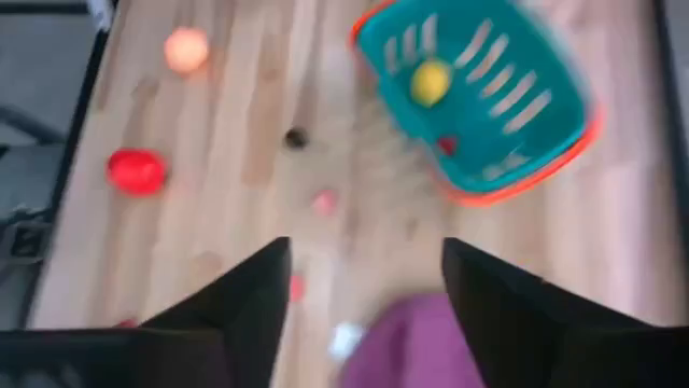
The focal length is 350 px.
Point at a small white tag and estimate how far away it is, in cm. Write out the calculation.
Position in the image: (350, 332)
Opposite edges: (332, 357), (354, 324)
Apparent size = √((354 - 332)² + (357 - 324)²) = 40 px
True size ≈ 4.2 cm
Distance from the camera = focal length · true size / apparent size = 350 · 4.2 / 40 = 36.8 cm
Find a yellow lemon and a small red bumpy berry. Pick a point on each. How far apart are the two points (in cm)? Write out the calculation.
Yellow lemon: at (432, 79), depth ≈ 40.2 cm
Small red bumpy berry: at (135, 165), depth ≈ 39.9 cm
Offset in the image plane ≈ 35.6 cm
Depth offset = 40.2 - 39.9 = 0.3 cm
Straight-line distance = √(offset in the image plane² + depth offset²) = √(35.6² + 0.3²) = 35.6 cm
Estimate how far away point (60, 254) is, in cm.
43.2
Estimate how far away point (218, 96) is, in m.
0.464
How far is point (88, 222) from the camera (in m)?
0.438
